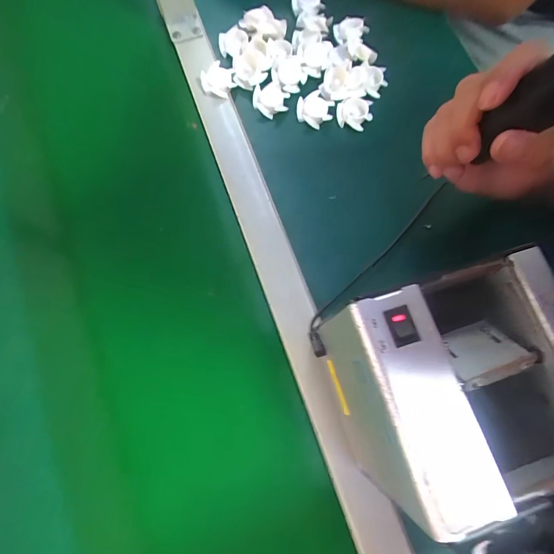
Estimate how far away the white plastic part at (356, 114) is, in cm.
39.4
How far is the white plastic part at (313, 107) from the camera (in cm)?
38.8
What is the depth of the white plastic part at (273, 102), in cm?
39.0
